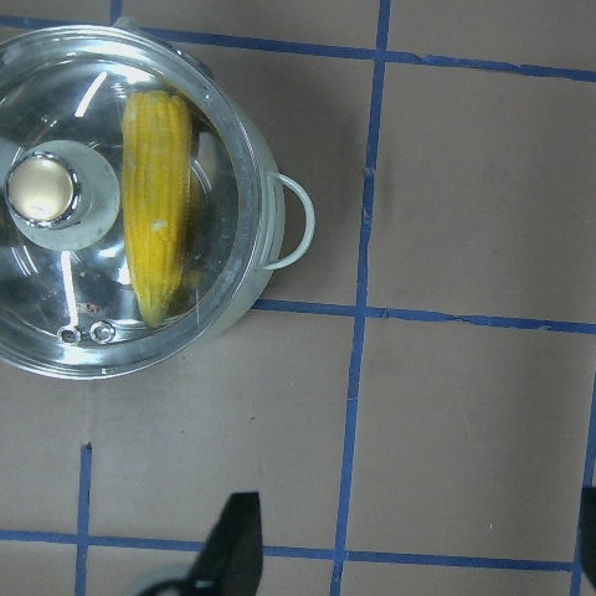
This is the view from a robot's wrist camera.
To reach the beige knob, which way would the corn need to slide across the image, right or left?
left
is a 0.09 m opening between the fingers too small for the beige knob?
no
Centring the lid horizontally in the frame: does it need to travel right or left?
right
